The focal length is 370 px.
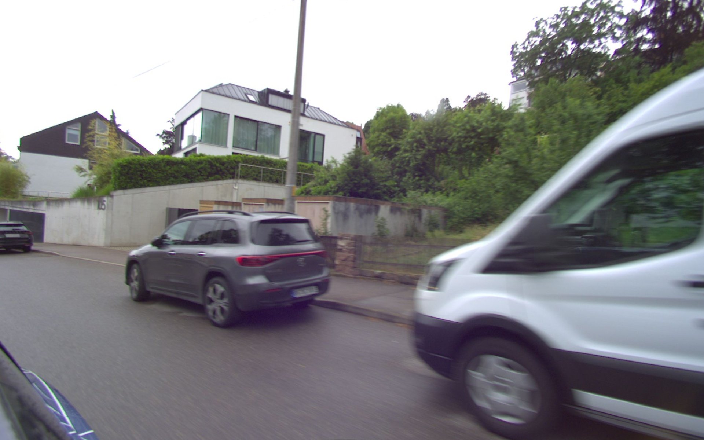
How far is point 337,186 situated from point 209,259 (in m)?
14.8

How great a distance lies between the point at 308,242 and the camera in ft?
18.5

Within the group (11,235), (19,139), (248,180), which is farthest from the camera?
(19,139)

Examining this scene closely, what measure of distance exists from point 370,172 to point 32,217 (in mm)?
22395

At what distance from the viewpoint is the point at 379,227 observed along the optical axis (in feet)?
45.1

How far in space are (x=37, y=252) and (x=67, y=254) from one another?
2.56 m

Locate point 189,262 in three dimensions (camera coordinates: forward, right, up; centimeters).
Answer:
(569, -245, -66)

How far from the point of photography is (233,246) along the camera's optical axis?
206 inches

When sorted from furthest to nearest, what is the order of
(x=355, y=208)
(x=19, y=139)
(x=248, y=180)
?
(x=19, y=139) → (x=248, y=180) → (x=355, y=208)

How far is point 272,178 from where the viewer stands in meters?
24.2

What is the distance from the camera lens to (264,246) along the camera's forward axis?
508cm

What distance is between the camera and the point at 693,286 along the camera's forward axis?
6.20 ft

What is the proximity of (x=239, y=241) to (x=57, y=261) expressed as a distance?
13.0m

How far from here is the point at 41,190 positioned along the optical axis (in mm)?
37385

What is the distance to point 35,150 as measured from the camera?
3690cm

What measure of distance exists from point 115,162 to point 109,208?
8.24ft

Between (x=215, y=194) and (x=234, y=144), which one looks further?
(x=234, y=144)

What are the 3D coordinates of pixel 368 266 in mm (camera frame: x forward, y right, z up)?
(9299, 562, -1177)

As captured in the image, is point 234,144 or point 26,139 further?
point 26,139

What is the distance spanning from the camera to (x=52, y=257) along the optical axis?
15513 mm

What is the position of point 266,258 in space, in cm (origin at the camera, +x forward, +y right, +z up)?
(501, -110, -53)

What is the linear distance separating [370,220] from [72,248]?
1653 centimetres
